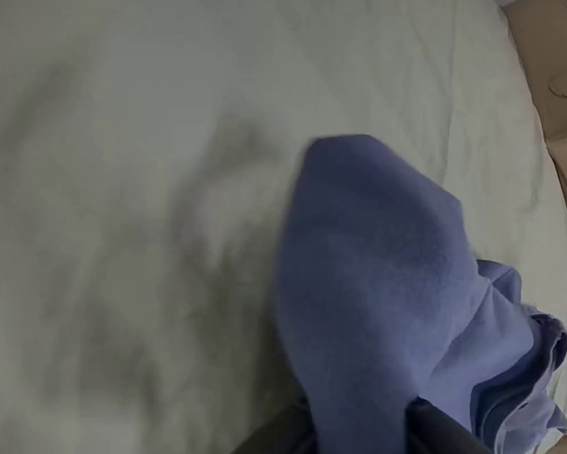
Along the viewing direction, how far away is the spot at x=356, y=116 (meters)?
Roughly 0.186 m.

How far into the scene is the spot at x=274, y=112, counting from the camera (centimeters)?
I'd estimate 15.6 cm.

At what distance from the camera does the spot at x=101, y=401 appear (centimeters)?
Approximately 9.3 cm.

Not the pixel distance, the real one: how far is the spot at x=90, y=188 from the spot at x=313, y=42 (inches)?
Estimated: 5.9 in.

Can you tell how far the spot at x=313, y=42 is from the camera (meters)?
Around 0.180 m.

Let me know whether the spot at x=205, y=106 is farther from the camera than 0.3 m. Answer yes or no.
no

